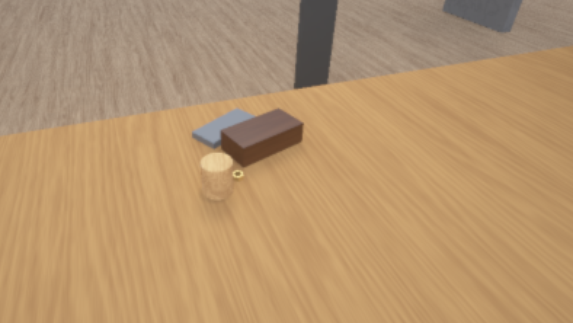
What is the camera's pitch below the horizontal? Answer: 37°
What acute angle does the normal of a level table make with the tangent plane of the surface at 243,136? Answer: 89°
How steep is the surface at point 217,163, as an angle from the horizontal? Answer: 1°
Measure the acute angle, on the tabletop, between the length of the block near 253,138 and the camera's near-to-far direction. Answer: 47°
